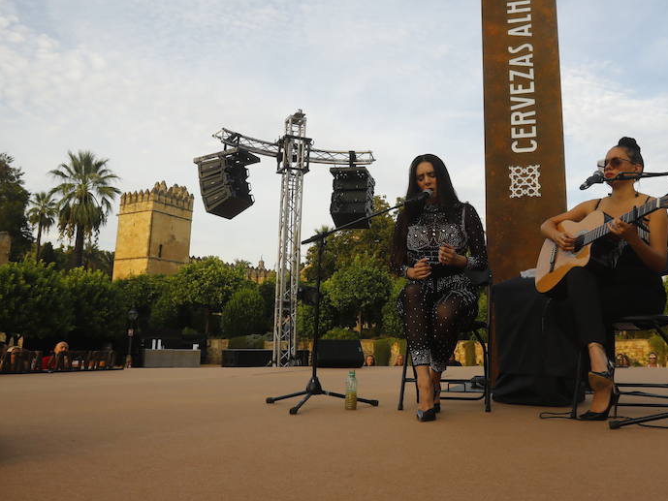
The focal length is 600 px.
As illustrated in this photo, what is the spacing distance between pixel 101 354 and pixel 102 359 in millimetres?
327

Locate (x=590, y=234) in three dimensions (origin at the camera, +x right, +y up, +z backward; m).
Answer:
(1.47, 0.09, -3.22)

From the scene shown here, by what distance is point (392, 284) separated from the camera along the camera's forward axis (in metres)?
25.8

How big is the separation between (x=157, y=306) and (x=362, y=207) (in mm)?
20397

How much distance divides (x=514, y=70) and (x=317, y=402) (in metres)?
3.42

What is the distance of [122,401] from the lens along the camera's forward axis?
17.4ft

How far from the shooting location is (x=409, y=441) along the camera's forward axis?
269 centimetres

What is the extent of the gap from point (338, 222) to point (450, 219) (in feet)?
51.9

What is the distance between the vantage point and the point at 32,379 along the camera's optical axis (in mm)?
12675

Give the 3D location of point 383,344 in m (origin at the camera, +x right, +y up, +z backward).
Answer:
(1.95, -3.39, -22.00)

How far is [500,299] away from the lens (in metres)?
4.28

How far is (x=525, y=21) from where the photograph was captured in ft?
17.5

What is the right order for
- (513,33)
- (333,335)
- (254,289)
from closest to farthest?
(513,33) → (333,335) → (254,289)

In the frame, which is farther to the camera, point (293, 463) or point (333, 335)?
point (333, 335)

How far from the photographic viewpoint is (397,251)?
159 inches

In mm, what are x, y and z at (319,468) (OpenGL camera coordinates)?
(-31, -750, -2161)

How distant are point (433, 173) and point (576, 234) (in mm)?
1032

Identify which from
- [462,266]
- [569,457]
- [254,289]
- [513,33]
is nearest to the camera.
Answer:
[569,457]

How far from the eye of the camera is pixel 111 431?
3280mm

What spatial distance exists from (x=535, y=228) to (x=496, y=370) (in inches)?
52.1

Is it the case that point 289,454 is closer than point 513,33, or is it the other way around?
point 289,454

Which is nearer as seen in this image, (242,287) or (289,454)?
(289,454)

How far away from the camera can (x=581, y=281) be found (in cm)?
322
